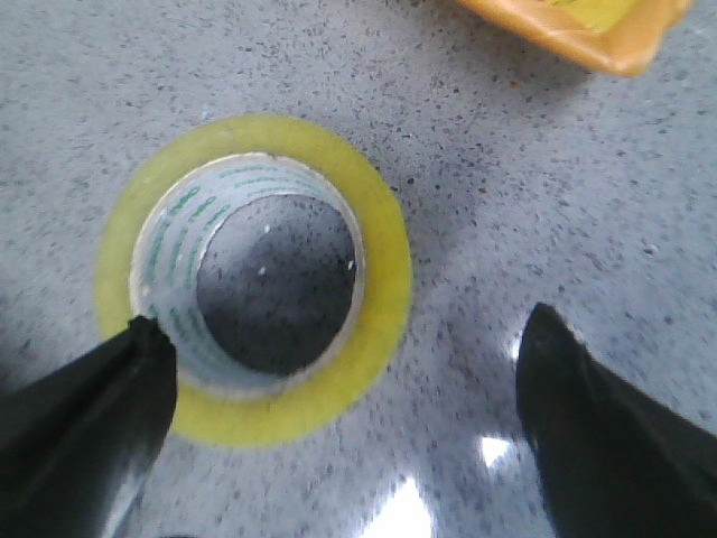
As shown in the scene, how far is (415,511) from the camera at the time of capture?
0.21 metres

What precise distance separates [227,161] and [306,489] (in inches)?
5.12

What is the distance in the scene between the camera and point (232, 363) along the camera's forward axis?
0.23m

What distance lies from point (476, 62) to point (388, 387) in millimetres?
142

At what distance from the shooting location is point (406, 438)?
8.46 inches

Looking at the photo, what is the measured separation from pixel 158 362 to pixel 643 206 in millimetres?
193

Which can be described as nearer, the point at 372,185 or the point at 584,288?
the point at 372,185

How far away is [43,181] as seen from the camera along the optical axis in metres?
0.26

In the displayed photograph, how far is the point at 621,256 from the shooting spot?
215 mm

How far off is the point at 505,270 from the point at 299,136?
9.7cm

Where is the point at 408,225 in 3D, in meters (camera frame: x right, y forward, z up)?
(0.020, 0.229, 0.008)

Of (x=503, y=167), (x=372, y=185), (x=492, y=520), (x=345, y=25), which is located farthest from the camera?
(x=345, y=25)

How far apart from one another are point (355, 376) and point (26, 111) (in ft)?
0.69

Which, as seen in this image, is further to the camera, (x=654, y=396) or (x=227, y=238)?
(x=227, y=238)

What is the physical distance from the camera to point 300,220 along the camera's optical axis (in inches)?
9.31

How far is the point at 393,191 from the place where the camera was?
23.2cm

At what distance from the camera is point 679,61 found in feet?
0.74

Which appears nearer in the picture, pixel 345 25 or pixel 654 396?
pixel 654 396

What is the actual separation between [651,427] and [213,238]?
0.20 metres

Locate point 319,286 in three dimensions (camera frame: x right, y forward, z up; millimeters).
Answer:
(-17, 230, -18)

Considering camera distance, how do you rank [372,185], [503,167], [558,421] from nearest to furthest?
1. [558,421]
2. [372,185]
3. [503,167]

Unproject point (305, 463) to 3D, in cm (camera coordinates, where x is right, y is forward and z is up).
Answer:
(-2.2, 21.9, -8.7)

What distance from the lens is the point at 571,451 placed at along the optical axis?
3.37 inches
